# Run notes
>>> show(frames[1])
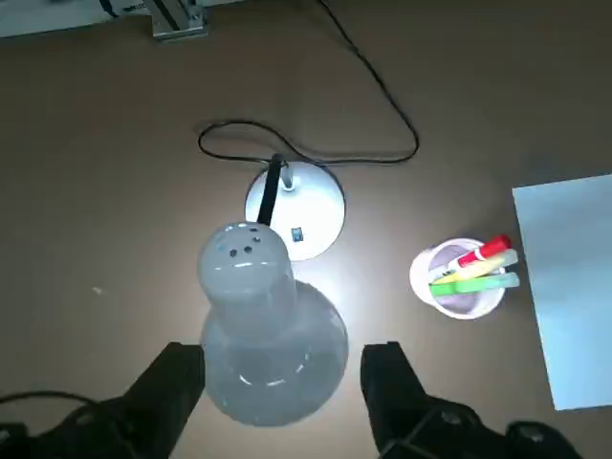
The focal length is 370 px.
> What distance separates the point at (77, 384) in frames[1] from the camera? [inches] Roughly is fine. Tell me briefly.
It's 21 inches away.
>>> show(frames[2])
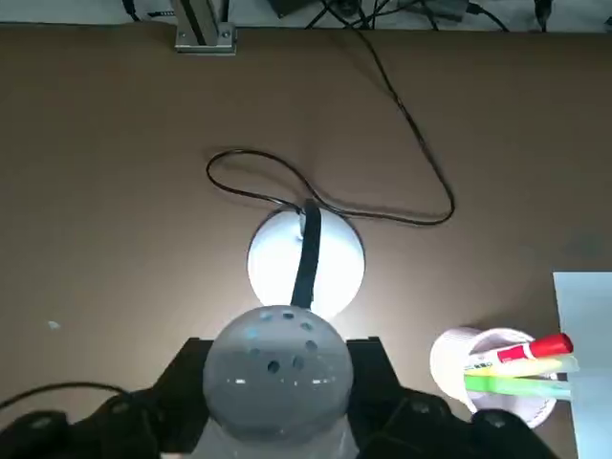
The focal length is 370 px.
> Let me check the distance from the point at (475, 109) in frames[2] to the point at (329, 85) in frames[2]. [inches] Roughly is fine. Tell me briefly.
roughly 8 inches
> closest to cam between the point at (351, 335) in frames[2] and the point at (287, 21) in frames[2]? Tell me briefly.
I'd say the point at (351, 335) in frames[2].
